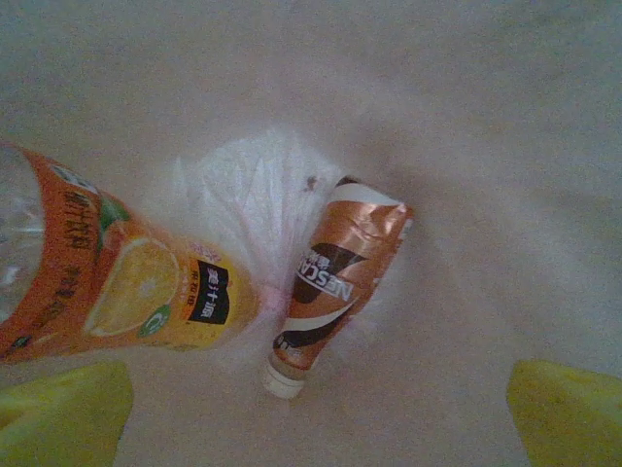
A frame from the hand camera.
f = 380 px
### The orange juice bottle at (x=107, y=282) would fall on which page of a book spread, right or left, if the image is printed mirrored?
right

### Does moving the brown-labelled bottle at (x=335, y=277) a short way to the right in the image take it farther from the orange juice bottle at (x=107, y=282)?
yes

